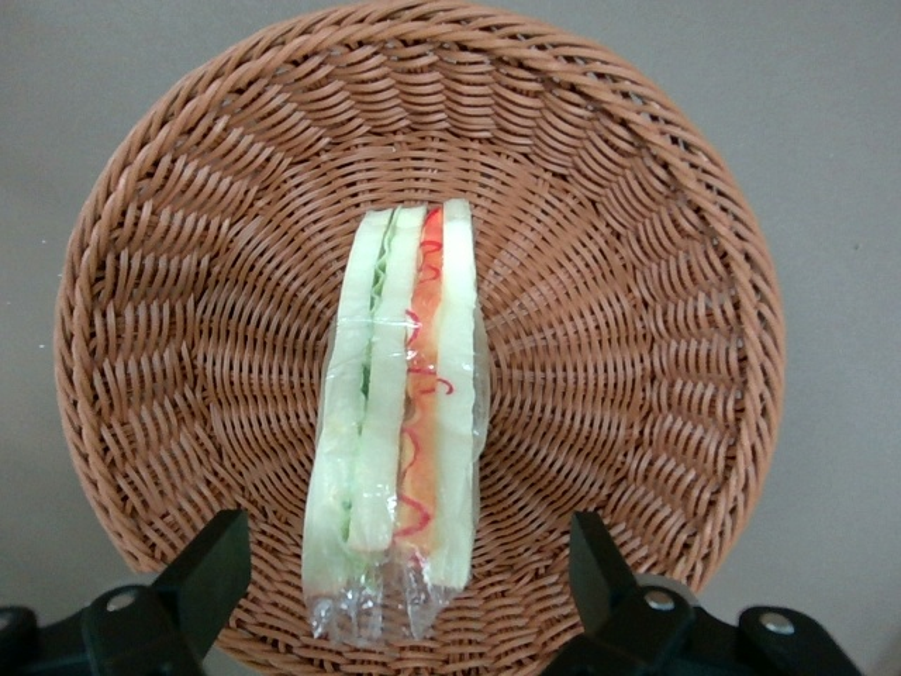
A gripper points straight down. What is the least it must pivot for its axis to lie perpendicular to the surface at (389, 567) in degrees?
14

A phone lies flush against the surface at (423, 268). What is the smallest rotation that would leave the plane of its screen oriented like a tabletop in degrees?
38

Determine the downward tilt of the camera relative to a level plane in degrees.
80

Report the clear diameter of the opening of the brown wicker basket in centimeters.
27

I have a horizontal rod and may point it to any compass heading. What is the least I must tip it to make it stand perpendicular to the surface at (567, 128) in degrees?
26

